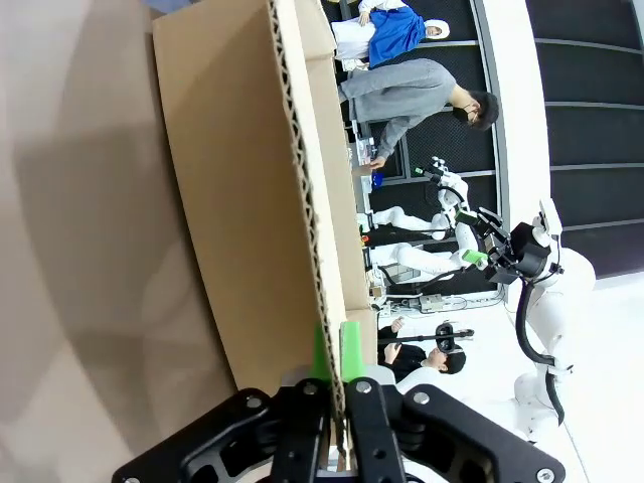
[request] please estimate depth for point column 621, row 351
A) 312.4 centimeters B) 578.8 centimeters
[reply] A
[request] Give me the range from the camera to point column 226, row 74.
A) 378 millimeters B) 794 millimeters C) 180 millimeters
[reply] C
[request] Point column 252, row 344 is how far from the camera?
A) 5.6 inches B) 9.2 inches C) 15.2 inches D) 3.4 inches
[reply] B
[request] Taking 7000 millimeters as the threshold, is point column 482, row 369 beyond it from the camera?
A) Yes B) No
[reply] B
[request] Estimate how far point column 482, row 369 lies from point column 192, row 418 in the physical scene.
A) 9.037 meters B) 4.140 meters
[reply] B
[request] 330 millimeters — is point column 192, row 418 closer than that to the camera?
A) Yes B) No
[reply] A
